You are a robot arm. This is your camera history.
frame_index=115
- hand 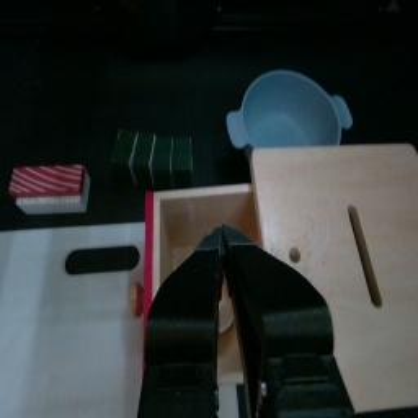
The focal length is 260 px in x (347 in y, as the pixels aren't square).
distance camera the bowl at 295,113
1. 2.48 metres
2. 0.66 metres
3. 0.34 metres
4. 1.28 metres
3
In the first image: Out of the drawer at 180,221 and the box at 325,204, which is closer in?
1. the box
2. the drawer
1
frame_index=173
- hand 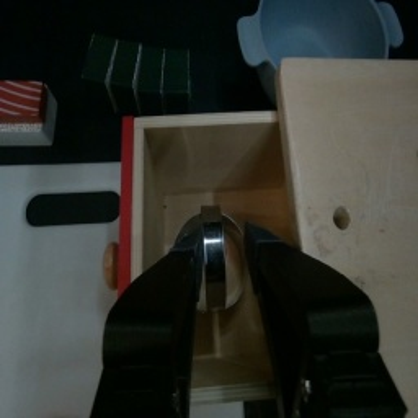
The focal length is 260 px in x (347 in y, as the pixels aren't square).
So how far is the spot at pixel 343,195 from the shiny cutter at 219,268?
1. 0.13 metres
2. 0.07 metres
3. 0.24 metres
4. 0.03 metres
2
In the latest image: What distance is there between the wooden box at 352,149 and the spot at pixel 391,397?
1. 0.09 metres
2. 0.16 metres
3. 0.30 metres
1
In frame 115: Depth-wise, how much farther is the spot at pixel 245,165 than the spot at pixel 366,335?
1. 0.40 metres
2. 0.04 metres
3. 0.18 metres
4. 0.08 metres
3
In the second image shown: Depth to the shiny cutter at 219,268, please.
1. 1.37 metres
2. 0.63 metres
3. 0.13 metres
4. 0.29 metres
3
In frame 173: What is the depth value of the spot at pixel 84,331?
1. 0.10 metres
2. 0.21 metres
2
